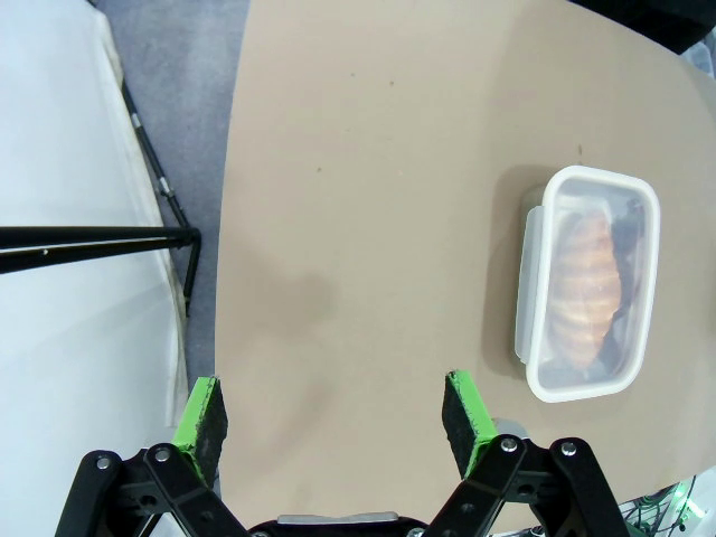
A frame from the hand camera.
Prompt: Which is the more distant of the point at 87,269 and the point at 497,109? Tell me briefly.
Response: The point at 87,269 lies farther out.

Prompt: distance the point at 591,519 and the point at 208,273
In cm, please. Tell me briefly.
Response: approx 120.1 cm

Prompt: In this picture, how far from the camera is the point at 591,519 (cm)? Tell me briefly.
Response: 6.7 cm, roughly.

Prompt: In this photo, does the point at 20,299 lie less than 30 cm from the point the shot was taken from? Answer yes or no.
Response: no

